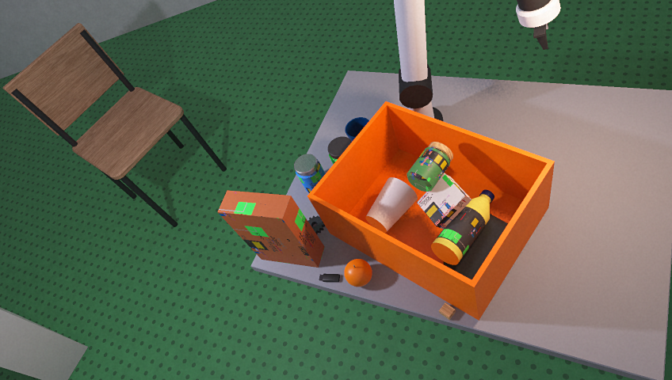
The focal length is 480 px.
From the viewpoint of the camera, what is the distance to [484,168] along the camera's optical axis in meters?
1.07

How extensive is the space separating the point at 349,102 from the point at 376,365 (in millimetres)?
977

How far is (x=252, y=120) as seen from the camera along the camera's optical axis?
2713 mm

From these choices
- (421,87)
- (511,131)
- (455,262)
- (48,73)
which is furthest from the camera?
(48,73)

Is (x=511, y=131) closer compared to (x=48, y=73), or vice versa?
(x=511, y=131)

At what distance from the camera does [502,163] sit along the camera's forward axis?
3.328 feet

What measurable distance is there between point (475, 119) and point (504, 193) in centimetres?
23.9

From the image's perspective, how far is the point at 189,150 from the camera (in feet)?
8.93

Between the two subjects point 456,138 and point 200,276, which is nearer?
point 456,138

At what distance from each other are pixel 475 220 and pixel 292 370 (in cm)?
114.9

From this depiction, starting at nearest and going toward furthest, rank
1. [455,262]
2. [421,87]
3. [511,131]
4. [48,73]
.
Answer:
[455,262] < [421,87] < [511,131] < [48,73]

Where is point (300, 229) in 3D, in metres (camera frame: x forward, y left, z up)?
(1.031, 0.075, -0.086)

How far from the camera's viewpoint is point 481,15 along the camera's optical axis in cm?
265.7

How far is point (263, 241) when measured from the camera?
3.560ft

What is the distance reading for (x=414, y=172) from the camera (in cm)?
99.4

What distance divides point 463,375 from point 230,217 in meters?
1.10

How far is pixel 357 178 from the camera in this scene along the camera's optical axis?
115.3cm

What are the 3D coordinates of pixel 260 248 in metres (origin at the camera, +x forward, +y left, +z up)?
(1.129, 0.177, -0.138)

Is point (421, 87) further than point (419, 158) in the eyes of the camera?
Yes

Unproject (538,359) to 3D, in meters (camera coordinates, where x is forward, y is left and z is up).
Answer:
(1.627, -0.684, -0.574)

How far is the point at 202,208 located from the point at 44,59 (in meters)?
0.94

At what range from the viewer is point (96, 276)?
2.40m

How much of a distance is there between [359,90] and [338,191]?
0.44 metres
